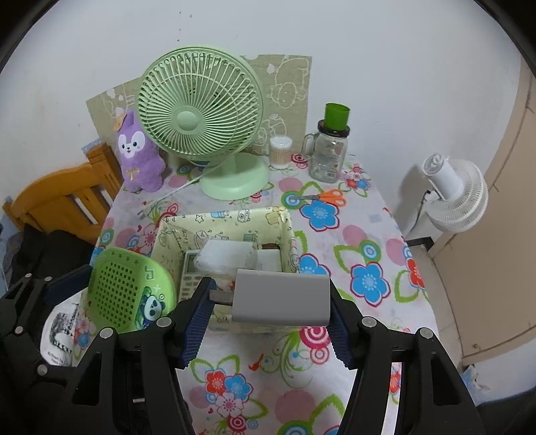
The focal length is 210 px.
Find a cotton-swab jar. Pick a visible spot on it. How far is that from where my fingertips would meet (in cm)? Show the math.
Where the fingertips would meet: at (268, 285), depth ≈ 12.9 cm
Cotton-swab jar: at (280, 144), depth ≈ 45.4 cm
Ahead = object depth − fingertip depth = 45.4 − 12.9 = 32.5 cm
Right of the fingertips ≈ 3.2 cm
Down from the fingertips ≈ -23.5 cm
Distance = √(ahead² + right² + down²) = √(32.5² + 3.2² + (-23.5)²) = 40.2 cm
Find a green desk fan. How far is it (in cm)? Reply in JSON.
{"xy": [200, 98], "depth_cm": 22.8}
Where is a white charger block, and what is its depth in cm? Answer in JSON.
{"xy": [267, 298], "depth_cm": 8.7}
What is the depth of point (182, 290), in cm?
28.7
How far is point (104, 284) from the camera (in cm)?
12.1
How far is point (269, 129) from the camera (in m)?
0.499
